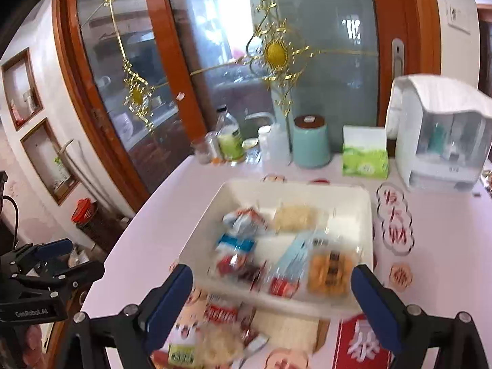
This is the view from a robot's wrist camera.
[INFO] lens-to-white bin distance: 41.7 centimeters
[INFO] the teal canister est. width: 10.1 centimeters
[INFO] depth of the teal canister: 52.1 centimeters
